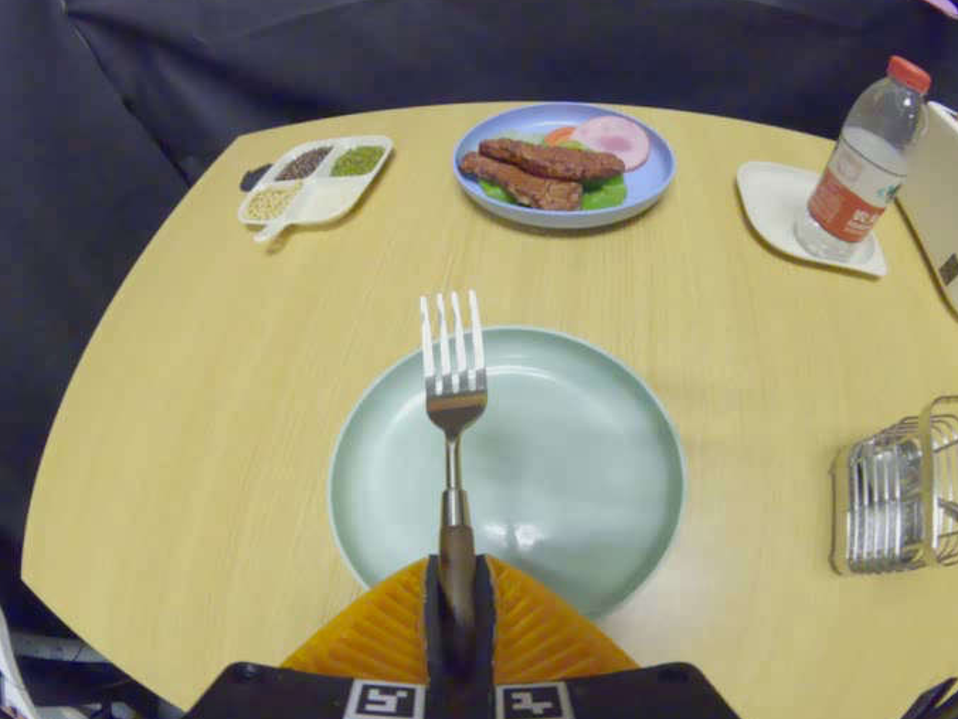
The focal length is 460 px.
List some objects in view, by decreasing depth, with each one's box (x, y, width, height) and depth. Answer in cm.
1. white divided tray: [238, 135, 155, 90]; 41.4 cm
2. blue plate: [453, 102, 222, 128]; 35.4 cm
3. light green plate: [327, 328, 357, 289]; 25.5 cm

